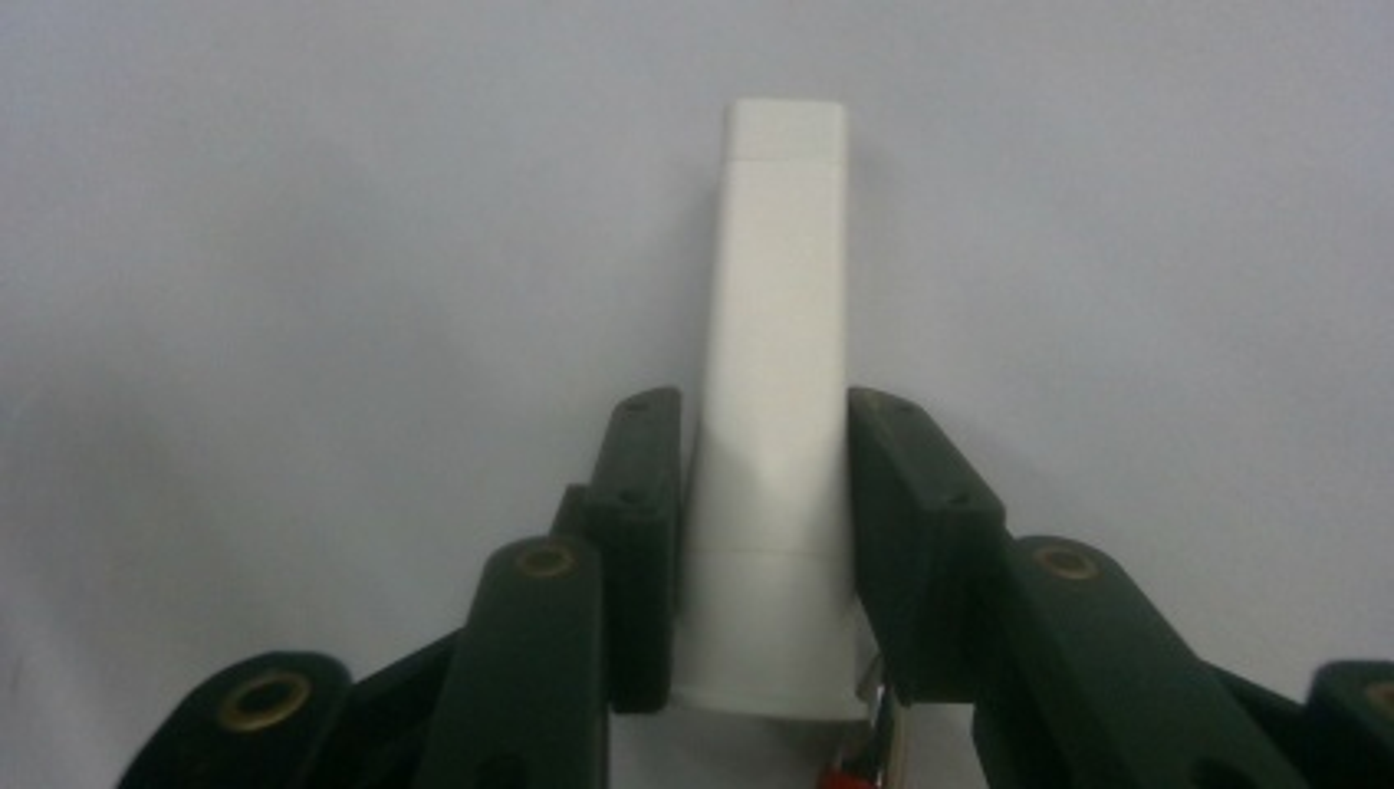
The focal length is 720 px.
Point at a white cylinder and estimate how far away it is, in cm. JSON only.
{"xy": [767, 603], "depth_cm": 7.7}
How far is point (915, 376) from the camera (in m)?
0.116
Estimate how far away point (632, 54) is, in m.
0.141
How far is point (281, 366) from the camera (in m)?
0.128
